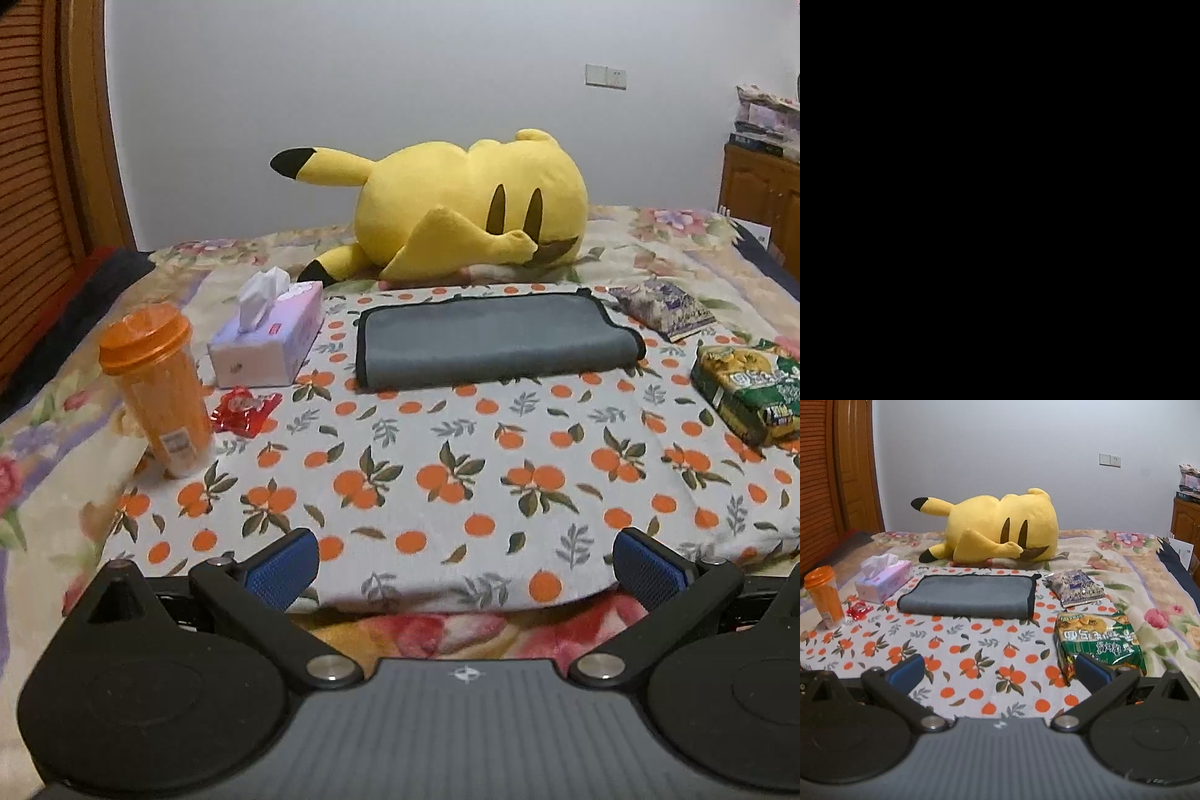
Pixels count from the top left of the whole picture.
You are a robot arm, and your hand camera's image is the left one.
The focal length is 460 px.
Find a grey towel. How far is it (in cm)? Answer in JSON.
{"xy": [496, 344], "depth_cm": 46.0}
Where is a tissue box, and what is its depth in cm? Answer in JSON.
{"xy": [268, 339], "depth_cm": 40.8}
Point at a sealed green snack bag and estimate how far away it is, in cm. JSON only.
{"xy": [761, 394], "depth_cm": 36.4}
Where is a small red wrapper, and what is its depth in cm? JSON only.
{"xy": [246, 410], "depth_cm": 38.8}
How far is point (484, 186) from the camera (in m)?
0.638
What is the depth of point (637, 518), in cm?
30.7
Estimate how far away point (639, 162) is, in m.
1.540
